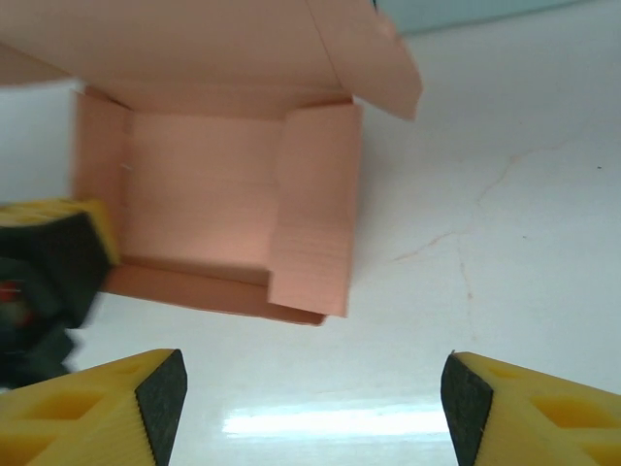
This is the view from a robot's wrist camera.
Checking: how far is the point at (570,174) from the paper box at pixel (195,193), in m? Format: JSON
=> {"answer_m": 0.210}
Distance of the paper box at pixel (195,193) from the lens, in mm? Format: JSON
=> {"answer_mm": 238}
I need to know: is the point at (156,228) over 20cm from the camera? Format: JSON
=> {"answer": true}
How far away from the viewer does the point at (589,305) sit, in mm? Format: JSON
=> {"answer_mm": 192}
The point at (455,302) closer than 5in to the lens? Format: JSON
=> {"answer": false}
